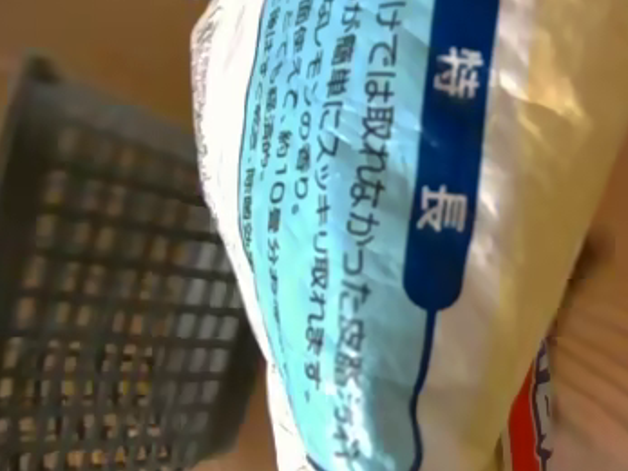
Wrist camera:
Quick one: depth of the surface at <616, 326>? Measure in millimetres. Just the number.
293
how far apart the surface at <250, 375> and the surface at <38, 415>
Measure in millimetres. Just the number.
202
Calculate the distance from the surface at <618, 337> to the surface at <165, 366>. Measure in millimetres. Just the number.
424
